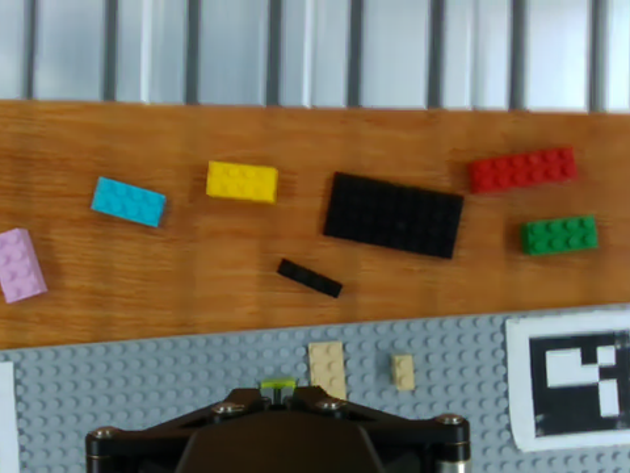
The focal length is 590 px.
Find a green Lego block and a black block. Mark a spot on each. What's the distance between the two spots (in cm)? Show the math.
Green Lego block: pixel (561, 235), depth ~ 28.0 cm
Black block: pixel (386, 214), depth ~ 28.3 cm
Offset across the image ~ 8.2 cm
Depth offset = 28.3 - 28.0 = 0.3 cm
Total distance = sqrt(offset across the image**2 + depth offset**2) = sqrt(8.2**2 + 0.3**2) = 8.2 cm
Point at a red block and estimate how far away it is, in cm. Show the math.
Position in the image: (529, 170)
Edge pixels: (471, 179), (573, 162)
Size in the image = sqrt((573 - 471)**2 + (179 - 162)**2) = 103 px
Physical size ~ 4.7 cm
Depth = focal length * physical size / size in the image = 590 * 4.7 / 103 = 26.9 cm
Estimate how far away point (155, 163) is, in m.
0.288
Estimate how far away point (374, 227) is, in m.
0.284
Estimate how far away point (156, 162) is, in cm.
28.8
